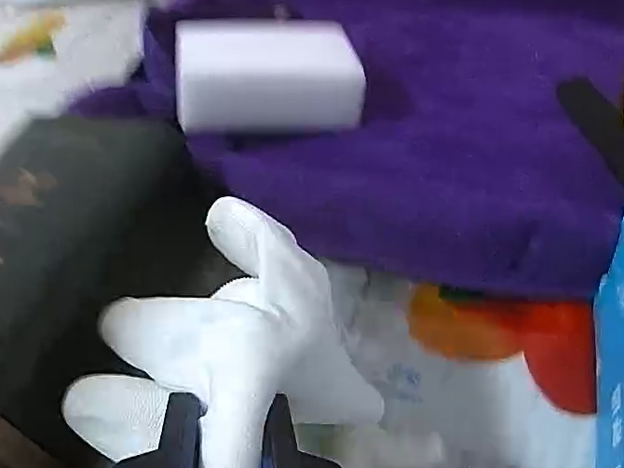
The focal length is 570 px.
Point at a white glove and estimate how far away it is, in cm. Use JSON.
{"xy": [249, 343], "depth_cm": 12.6}
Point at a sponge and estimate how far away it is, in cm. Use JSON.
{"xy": [243, 74], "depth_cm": 23.7}
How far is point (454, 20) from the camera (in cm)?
29.6
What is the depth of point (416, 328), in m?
0.192
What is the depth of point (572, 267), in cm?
16.6
